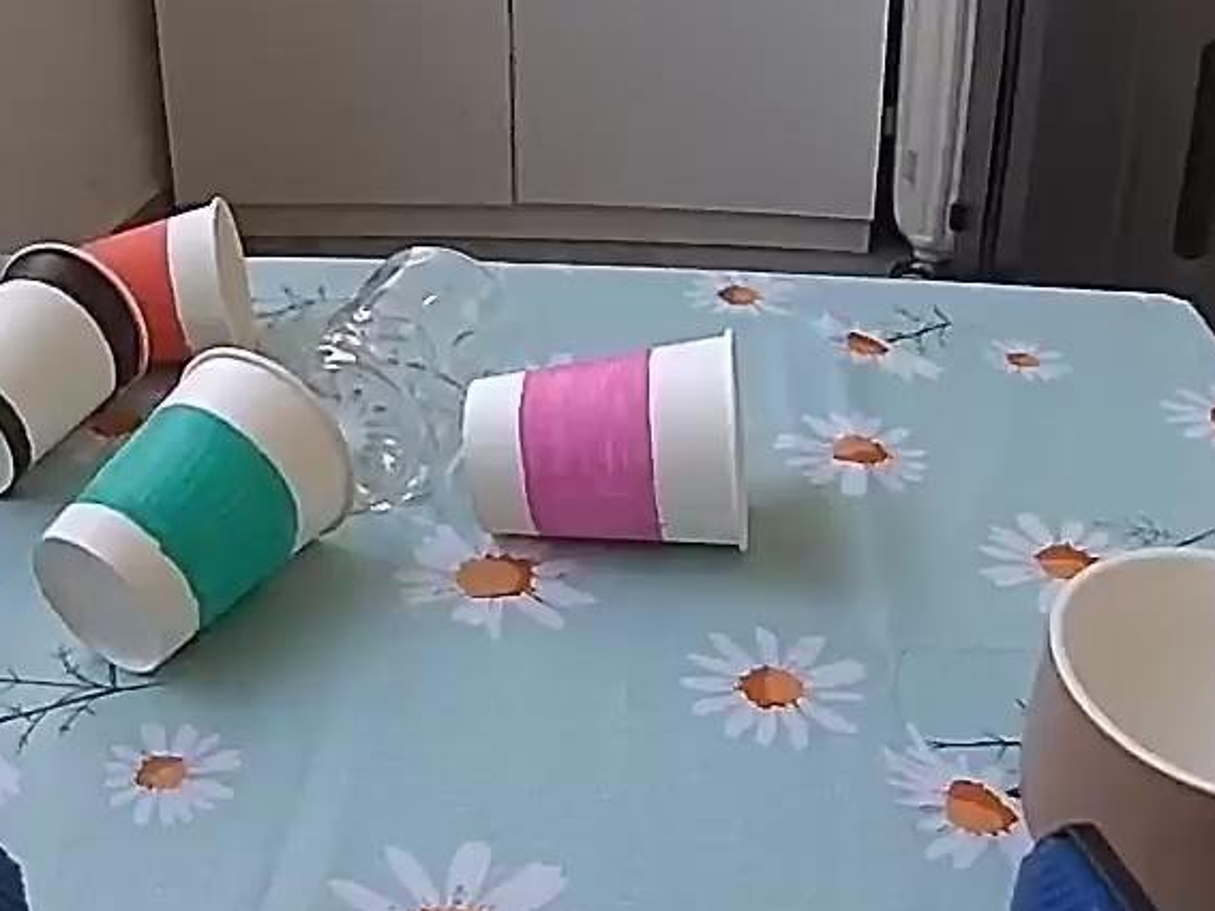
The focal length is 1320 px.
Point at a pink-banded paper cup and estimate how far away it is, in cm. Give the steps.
Pixel: (613, 449)
Endpoints: (463, 460), (740, 439)
Size in pixels = √((740 - 463)² + (460 - 439)²) = 278 px
Actual size ≈ 9.1 cm
Distance from the camera = focal length × actual size / size in pixels = 1320 × 9.1 / 278 = 43.2 cm
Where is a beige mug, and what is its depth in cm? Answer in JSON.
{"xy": [1209, 710], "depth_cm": 32.0}
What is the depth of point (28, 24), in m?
1.445
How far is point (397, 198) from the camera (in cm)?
184.4
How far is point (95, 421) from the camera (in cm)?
54.4
